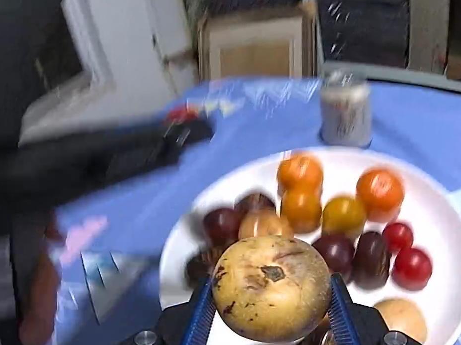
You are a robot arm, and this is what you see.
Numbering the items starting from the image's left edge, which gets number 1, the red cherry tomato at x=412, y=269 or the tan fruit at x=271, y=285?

the tan fruit

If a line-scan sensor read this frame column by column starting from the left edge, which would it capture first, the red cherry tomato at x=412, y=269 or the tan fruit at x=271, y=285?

the tan fruit

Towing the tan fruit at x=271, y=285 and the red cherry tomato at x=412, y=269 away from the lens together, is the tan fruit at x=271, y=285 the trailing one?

yes

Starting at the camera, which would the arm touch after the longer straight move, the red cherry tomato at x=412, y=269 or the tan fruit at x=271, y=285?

the red cherry tomato

